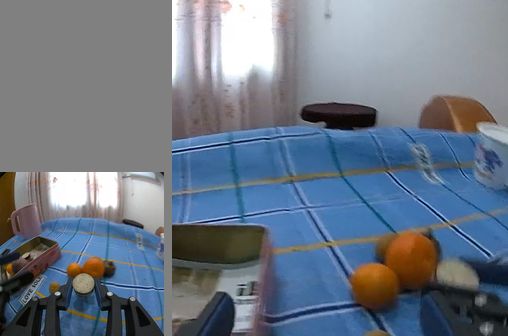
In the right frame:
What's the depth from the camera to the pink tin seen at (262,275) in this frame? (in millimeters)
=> 164mm
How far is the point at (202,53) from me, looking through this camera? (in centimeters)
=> 129.2cm
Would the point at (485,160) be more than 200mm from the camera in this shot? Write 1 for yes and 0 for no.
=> 1
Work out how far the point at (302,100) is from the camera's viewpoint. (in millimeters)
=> 2645mm
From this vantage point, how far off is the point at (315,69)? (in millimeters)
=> 2545mm
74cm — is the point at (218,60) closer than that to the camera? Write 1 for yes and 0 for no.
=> 0
